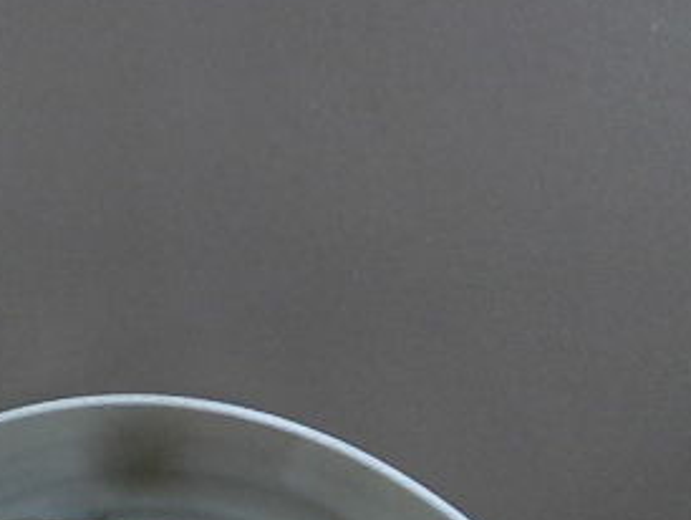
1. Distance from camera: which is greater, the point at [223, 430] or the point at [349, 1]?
The point at [349, 1]
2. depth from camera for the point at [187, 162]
About 25.7 centimeters
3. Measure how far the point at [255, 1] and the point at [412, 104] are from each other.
About 4.5 centimeters
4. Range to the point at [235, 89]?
About 26.0 centimeters
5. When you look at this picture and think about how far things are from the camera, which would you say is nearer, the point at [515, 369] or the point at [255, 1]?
The point at [515, 369]
